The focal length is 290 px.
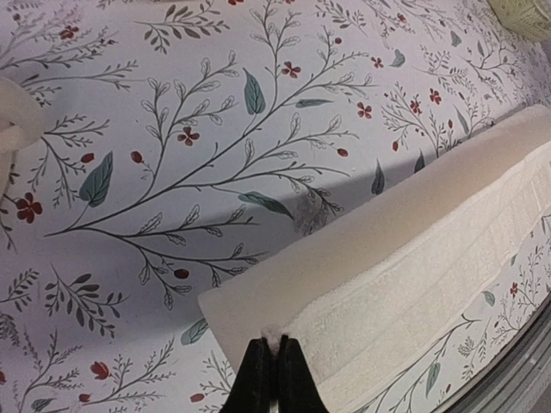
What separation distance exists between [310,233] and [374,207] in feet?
0.158

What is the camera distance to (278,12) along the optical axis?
19.8 cm

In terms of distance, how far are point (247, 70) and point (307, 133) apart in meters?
0.059

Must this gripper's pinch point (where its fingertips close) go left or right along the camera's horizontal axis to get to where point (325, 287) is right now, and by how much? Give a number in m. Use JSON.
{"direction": "right", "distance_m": 0.028}

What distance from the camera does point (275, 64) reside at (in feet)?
0.621

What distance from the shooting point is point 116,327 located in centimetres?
13.9

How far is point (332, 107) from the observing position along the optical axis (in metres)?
0.197

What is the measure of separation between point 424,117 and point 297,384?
0.236m

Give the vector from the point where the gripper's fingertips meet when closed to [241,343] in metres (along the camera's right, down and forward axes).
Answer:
(-0.016, 0.020, 0.043)

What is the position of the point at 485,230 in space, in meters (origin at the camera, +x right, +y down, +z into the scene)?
(0.191, 0.025, 0.215)

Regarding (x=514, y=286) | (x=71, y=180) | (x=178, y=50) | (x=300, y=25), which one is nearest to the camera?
(x=71, y=180)

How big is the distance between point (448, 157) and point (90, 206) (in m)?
0.269

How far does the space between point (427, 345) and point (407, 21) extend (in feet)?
1.004

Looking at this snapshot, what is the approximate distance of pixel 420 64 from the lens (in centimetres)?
23.6

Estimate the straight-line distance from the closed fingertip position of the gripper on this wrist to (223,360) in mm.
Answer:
78

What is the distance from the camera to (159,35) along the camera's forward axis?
169 millimetres

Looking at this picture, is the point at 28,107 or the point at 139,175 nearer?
the point at 28,107

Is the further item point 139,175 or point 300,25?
point 300,25

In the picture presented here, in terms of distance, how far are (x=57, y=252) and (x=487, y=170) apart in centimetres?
33.3

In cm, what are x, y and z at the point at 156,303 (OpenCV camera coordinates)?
(-6.5, 5.6, 14.8)

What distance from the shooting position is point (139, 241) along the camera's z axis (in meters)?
0.150

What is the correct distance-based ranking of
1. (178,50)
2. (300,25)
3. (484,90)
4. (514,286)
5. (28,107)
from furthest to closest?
(484,90) → (514,286) → (300,25) → (178,50) → (28,107)

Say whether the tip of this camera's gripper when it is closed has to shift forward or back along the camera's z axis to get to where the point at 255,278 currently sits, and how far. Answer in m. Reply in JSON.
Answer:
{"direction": "forward", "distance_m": 0.065}

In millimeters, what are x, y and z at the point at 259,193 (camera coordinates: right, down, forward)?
(-8, -6, 174)

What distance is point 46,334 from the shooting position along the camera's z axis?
0.125 meters

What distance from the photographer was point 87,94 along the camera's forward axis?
15.1 cm

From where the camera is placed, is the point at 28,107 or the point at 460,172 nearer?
the point at 28,107
